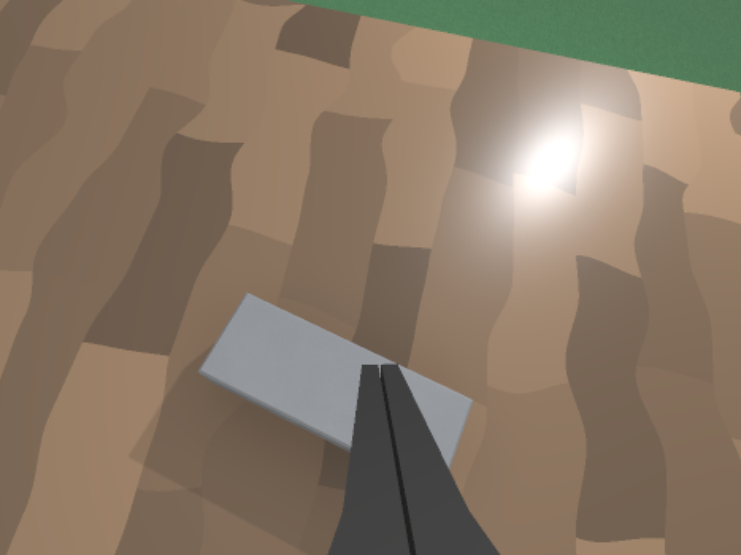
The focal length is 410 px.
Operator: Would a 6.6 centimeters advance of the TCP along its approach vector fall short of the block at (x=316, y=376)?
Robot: no
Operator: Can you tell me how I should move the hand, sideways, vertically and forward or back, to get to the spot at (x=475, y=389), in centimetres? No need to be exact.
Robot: 5 centimeters to the right, 4 centimeters down, 6 centimeters forward
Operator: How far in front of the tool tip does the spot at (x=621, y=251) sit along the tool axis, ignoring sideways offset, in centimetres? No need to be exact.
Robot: ~12 centimeters
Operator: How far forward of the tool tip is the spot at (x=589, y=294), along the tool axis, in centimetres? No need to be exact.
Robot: ~10 centimeters
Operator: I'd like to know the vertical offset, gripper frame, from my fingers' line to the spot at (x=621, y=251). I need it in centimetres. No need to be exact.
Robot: 1 centimeter up
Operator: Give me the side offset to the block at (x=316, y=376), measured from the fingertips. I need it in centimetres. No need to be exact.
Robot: 2 centimeters to the left
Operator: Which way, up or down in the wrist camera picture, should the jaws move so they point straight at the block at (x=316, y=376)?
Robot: down
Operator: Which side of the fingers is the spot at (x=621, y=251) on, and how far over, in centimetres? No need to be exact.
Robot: 15 centimeters to the right
